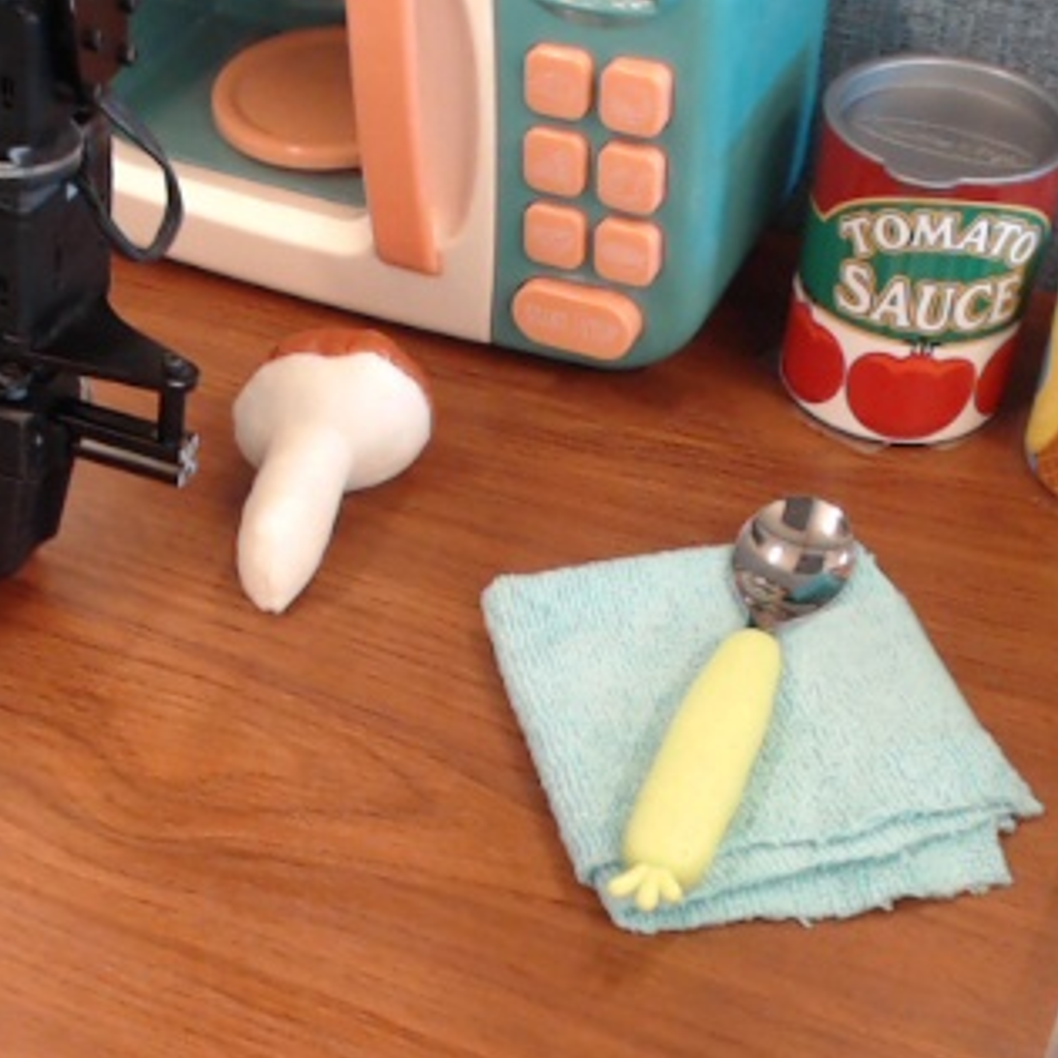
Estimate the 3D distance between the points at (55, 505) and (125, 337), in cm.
5.7
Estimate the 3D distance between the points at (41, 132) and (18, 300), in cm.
3.9
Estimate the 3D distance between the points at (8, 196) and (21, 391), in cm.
5.1
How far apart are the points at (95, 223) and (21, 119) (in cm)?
4.8
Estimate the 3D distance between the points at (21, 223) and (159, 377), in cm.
4.5
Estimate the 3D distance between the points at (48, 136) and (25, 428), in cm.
6.8
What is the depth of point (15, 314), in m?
0.469
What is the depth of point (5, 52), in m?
0.432
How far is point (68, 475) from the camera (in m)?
0.518
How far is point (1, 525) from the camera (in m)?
0.504
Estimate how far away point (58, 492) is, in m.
0.522
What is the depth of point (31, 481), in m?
0.492
